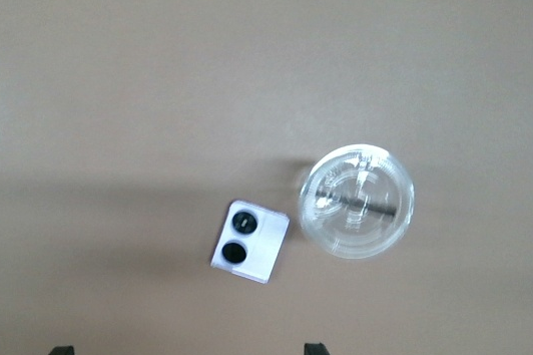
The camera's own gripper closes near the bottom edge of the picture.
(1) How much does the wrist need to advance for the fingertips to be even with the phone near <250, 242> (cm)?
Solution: 31.2 centimeters
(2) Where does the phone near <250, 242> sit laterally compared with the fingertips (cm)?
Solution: right: 5.7 centimeters
